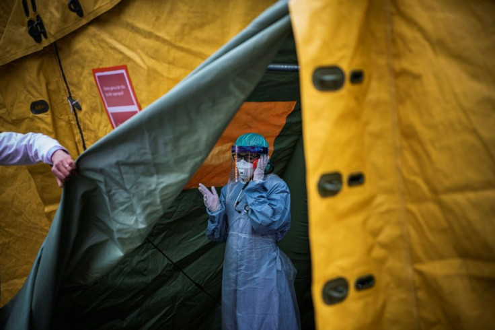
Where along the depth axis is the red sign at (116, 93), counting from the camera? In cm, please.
It's roughly 249 cm from the lens.
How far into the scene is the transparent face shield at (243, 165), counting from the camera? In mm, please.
The camera is 2791 mm from the transparent face shield at (243, 165).
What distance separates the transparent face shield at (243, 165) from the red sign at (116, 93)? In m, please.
0.85 m
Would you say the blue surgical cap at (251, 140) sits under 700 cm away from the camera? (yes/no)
yes
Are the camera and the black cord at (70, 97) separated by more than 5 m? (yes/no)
no
